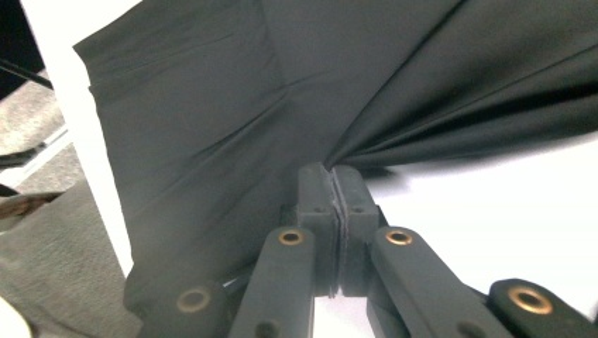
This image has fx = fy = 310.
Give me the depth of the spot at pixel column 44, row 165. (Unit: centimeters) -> 112.4 cm
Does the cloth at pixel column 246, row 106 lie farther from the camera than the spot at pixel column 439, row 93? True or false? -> true
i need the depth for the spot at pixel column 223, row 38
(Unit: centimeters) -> 16.7 cm
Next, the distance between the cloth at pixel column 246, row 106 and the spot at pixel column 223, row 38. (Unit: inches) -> 2.1 in
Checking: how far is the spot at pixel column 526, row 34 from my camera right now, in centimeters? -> 10.1 cm
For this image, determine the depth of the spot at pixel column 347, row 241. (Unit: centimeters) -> 7.6 cm
